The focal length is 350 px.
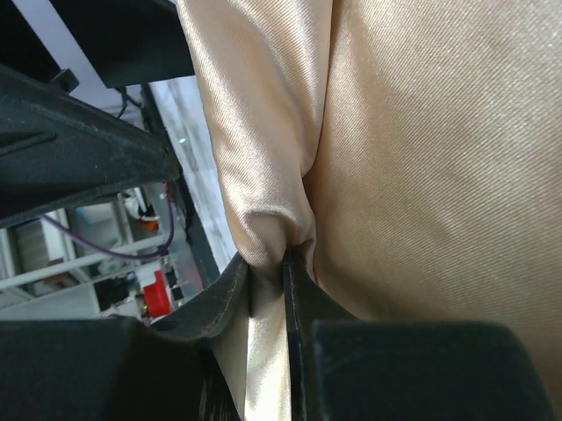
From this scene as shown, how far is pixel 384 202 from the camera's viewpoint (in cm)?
9.5

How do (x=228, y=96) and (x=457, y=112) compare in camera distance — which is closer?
(x=457, y=112)

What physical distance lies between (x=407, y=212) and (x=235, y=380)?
2.36 inches

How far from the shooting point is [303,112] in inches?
4.26

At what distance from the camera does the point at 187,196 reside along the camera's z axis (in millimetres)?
404

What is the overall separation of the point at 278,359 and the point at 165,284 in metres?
0.95

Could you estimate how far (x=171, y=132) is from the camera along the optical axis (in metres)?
0.38

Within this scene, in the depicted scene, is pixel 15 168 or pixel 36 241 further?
pixel 36 241

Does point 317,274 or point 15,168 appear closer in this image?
point 15,168

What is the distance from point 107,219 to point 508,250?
2.44 meters

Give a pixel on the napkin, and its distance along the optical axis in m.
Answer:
[421,158], 0.080 m

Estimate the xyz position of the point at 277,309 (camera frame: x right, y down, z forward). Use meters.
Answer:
(-0.002, 0.037, 0.133)

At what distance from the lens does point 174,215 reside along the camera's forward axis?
1.742 ft

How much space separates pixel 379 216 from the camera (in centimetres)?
9.8

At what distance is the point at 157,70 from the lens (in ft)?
0.57

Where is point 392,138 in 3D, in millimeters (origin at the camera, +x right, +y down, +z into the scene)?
(27, -19, 86)

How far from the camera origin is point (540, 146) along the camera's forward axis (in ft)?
0.19

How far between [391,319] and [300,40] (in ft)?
0.28
